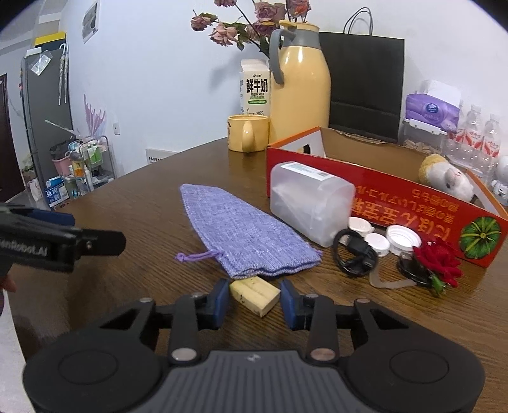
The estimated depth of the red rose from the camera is 162 millimetres.
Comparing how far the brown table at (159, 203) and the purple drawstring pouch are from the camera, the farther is the brown table.
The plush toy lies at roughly 247 millimetres from the camera.
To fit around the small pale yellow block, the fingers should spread 32 millimetres.
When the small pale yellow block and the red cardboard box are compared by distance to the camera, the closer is the small pale yellow block.
